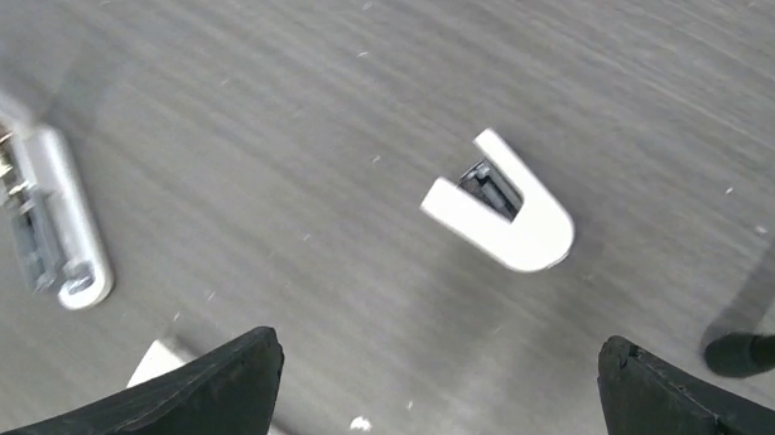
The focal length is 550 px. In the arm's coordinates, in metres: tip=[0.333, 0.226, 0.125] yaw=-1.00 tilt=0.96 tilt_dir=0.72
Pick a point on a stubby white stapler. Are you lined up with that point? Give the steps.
Stubby white stapler: at (534, 242)
Going straight down, the gripper lands at: (487, 331)
Offset right in the picture ≈ 0.023 m
Offset up in the picture ≈ 0.038 m
Picture right, in the arm's axes = (cos(yaw), sin(yaw)) = (cos(-1.00), sin(-1.00)) = (0.540, -0.841)
Picture up, in the arm's axes = (-sin(yaw), cos(yaw)) = (0.841, 0.540)
Move = offset right * picture right + offset up * picture up = 0.023 * (0.540, -0.841) + 0.038 * (0.841, 0.540) = (0.044, 0.001) m
Target = tip + move = (0.333, 0.226) + (0.044, 0.001) = (0.377, 0.227) m
Length of the move = sqrt(0.044^2 + 0.001^2) = 0.044 m
Lined up (within 0.02 m)? 0.044 >= 0.02, so no
